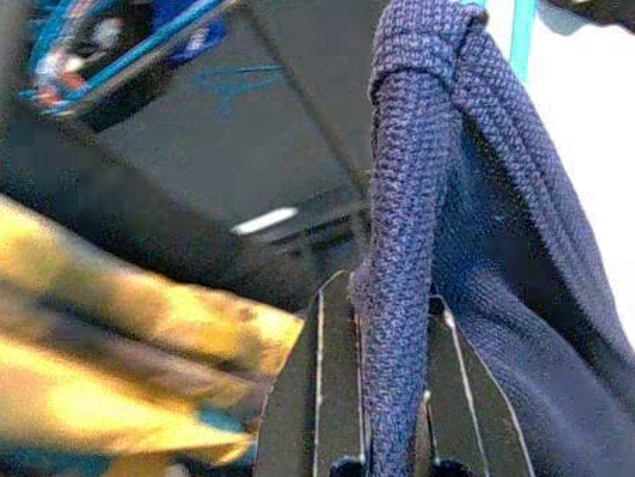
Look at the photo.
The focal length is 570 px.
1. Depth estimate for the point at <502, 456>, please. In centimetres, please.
~6.7 centimetres.
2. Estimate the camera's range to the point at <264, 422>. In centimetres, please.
~7.4 centimetres.
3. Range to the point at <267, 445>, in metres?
~0.071 metres.
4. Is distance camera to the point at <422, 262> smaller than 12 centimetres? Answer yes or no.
Yes.
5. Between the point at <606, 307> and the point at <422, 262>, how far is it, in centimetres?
~5.7 centimetres.
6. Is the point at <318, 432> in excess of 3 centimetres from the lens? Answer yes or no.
Yes.
